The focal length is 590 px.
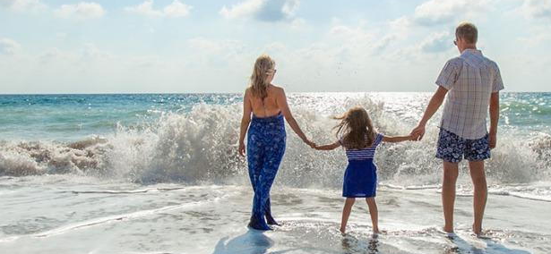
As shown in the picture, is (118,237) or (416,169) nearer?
(118,237)

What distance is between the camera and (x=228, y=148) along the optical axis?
12.0 metres

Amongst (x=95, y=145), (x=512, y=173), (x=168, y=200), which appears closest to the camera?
(x=168, y=200)

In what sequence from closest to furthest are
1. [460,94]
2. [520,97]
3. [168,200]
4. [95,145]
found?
[460,94] → [168,200] → [95,145] → [520,97]

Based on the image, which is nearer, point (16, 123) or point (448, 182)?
point (448, 182)

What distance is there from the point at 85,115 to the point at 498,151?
22.9m

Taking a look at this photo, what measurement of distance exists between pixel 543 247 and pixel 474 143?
1.10 meters

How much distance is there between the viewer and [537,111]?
26422mm

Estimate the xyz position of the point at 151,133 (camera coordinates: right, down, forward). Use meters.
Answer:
(-2.51, 0.13, 12.75)

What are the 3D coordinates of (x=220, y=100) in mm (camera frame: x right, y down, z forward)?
(-6009, -3034, 68710)

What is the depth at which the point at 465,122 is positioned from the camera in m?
5.23

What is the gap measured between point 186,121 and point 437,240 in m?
7.79

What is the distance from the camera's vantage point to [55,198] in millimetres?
8339

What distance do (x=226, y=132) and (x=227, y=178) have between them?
1192mm

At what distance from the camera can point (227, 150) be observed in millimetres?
11906

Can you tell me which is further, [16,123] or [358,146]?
[16,123]

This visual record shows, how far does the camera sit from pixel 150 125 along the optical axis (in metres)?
13.8

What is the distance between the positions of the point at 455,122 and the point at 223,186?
5.23 meters

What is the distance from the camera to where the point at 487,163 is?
10.7m

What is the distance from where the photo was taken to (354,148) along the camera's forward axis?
218 inches

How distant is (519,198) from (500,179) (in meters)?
2.62

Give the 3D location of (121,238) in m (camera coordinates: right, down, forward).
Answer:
(-1.40, 1.03, 5.79)

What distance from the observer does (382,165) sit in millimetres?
11227
